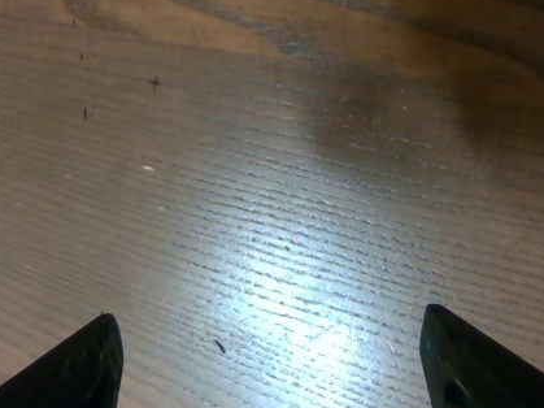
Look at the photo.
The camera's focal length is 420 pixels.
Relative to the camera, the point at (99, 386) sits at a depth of eight centimetres.
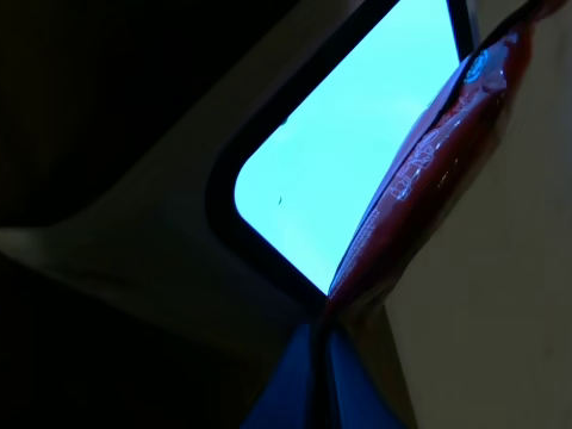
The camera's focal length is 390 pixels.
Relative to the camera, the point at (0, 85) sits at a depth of ten centimetres.
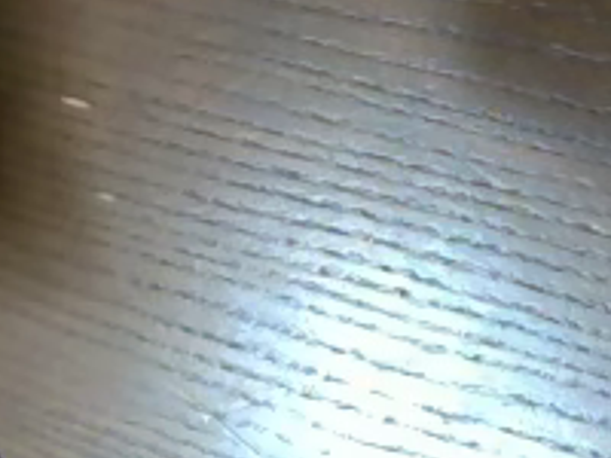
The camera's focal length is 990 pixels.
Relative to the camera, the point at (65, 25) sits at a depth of seventeen centimetres.
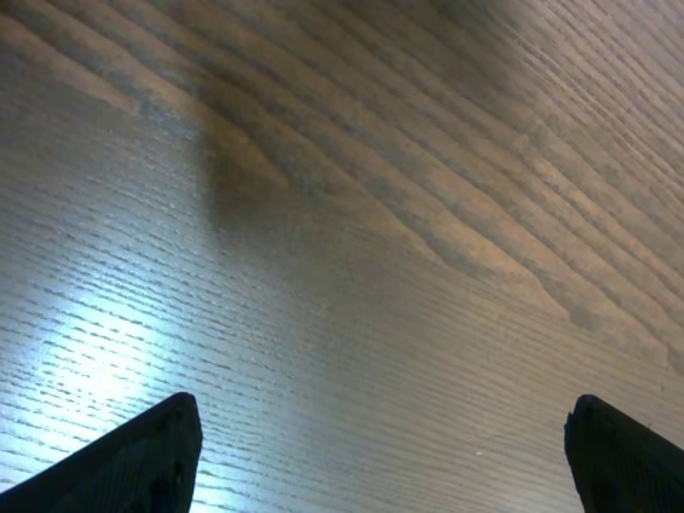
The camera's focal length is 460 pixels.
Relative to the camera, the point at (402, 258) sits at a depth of twenty-one centimetres.
